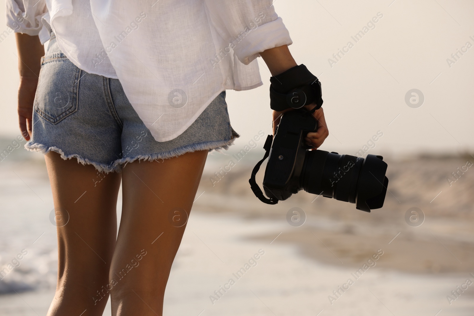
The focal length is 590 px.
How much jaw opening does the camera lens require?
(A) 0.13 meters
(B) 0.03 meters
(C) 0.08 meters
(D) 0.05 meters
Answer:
C
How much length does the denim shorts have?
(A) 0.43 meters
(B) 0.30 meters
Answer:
B
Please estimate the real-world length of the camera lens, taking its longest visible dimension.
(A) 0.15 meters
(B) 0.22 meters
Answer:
A
